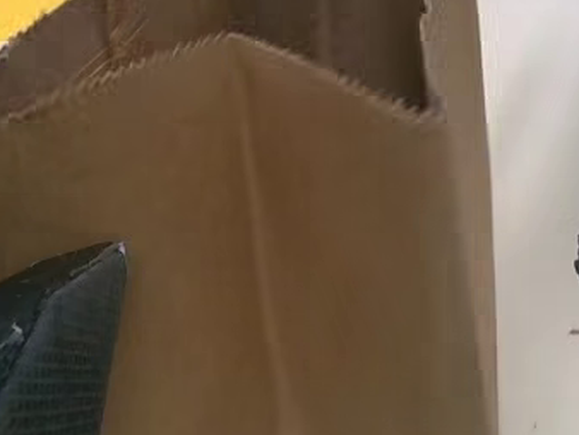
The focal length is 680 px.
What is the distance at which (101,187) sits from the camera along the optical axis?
10.1 cm

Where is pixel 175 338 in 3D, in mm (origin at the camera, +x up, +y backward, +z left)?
(-21, -120, 20)

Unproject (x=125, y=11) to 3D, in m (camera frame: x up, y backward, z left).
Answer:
(0.043, -0.141, 0.034)

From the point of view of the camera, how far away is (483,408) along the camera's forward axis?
113 mm

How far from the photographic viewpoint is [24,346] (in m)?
0.067

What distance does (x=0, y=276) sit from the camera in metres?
0.088

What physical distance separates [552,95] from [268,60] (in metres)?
0.327

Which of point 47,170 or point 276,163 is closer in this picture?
point 47,170

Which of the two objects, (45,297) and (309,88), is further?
(309,88)

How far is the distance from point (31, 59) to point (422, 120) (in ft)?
0.215

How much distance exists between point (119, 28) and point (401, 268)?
77 mm

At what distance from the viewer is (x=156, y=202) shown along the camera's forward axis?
111 mm

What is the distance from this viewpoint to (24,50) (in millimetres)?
112

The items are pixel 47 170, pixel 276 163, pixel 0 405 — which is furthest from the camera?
pixel 276 163

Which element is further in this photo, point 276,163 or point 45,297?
point 276,163

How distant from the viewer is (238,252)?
5.11 inches

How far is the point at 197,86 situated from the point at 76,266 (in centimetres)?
3.8

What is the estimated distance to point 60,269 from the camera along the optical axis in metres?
0.087

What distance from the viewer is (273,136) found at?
0.382ft

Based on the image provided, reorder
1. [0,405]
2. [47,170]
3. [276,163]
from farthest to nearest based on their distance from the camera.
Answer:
[276,163] > [47,170] > [0,405]

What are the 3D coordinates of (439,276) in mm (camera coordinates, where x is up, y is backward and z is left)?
(-9, -100, -22)

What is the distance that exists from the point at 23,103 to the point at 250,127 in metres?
0.037

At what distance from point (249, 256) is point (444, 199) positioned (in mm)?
49
